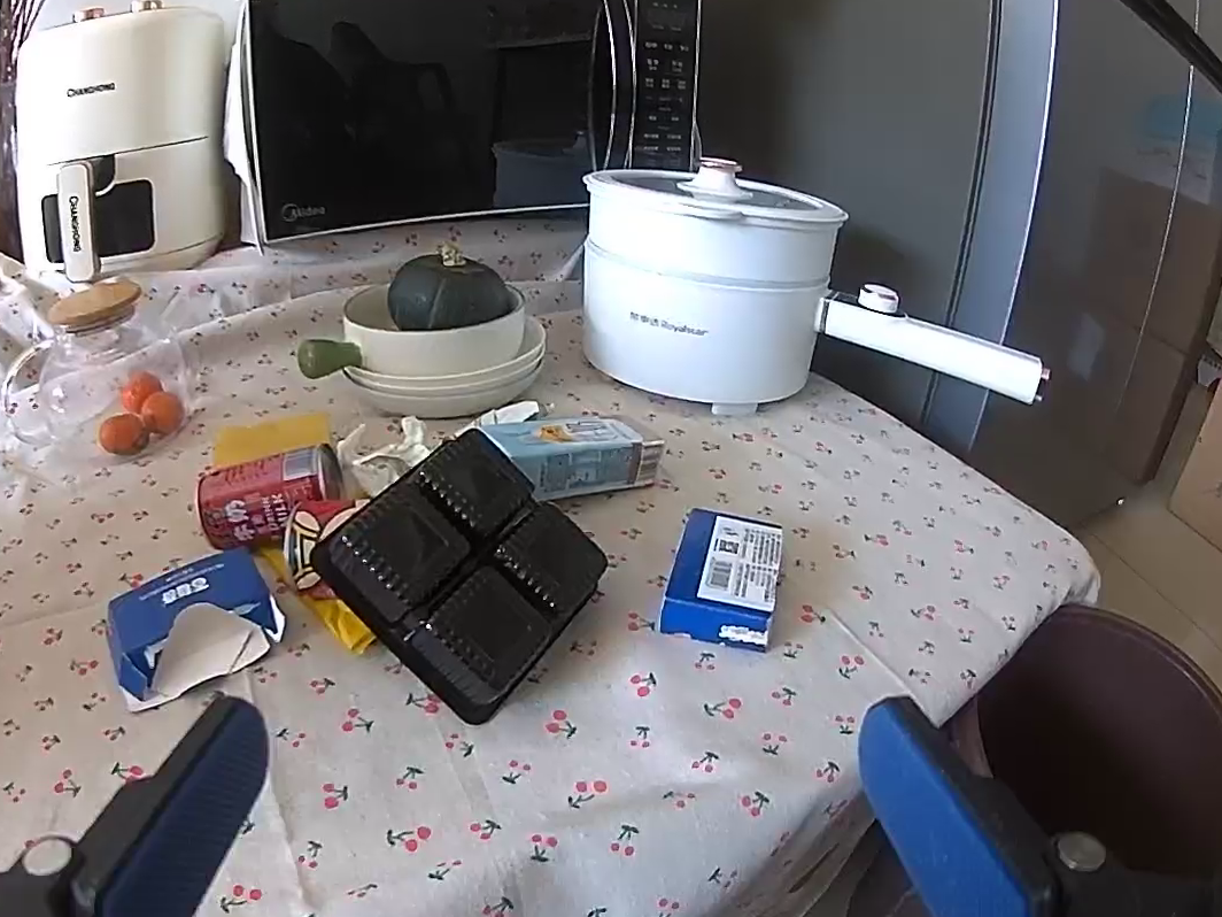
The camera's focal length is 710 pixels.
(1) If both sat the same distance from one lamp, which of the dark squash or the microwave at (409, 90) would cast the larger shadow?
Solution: The microwave
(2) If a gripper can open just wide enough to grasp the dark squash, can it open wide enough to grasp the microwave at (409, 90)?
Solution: No
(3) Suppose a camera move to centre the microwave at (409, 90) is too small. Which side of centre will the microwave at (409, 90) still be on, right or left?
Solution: Left
